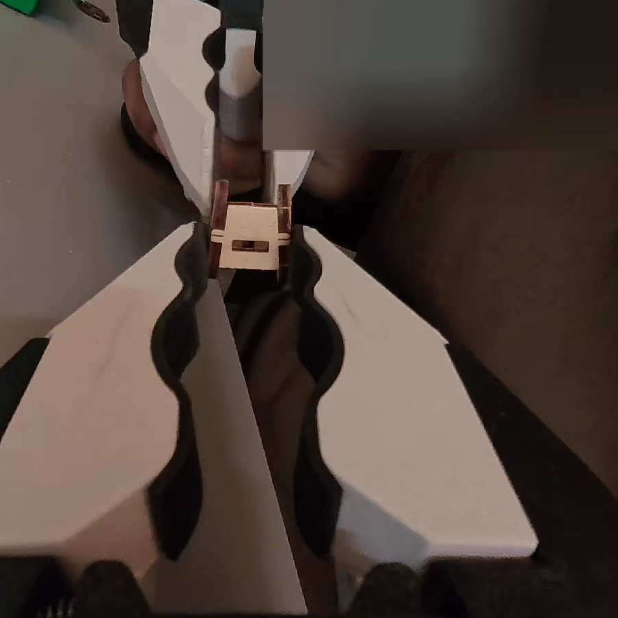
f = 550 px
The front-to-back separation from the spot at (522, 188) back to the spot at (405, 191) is 0.060 meters.
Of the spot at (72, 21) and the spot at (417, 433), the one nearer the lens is the spot at (417, 433).
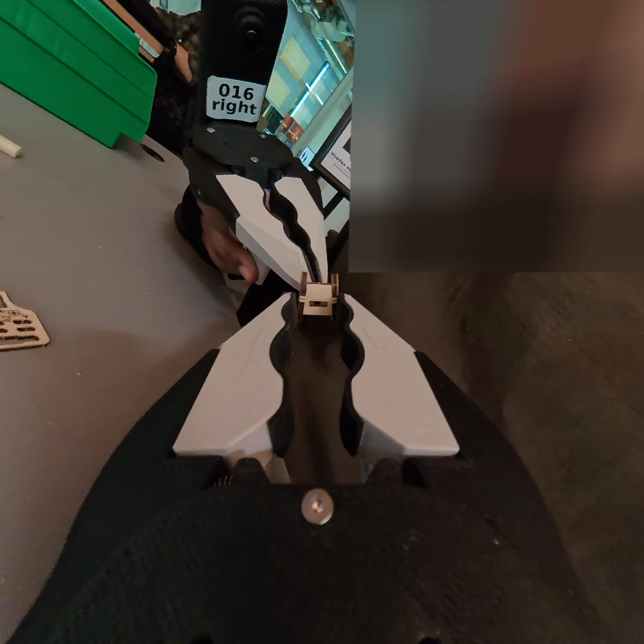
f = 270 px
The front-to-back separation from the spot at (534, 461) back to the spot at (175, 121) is 1.362 meters.
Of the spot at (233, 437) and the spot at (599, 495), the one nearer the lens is the spot at (233, 437).
